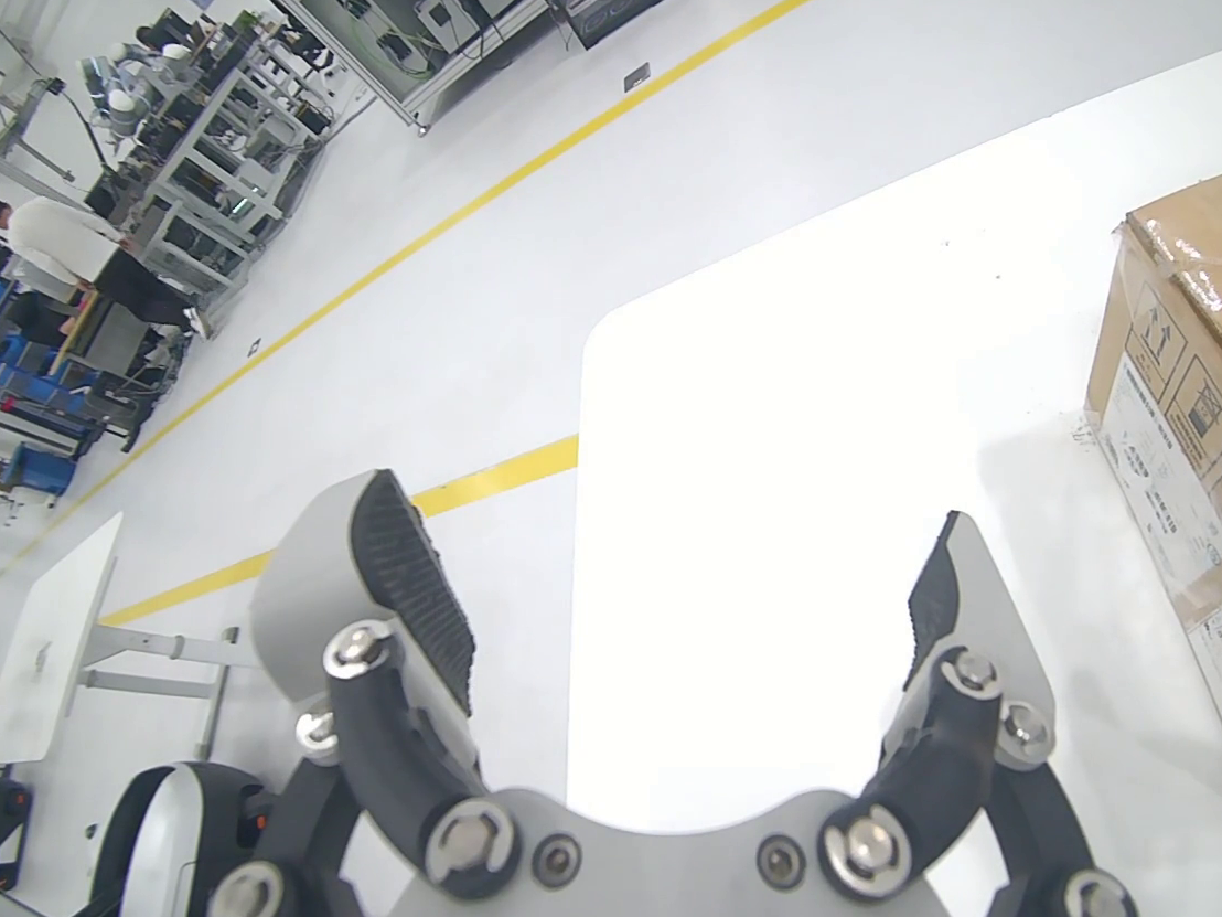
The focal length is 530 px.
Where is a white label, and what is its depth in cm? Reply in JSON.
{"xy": [1186, 534], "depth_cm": 23.1}
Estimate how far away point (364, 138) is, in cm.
370.4
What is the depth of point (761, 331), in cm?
48.4
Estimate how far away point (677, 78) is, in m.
1.938
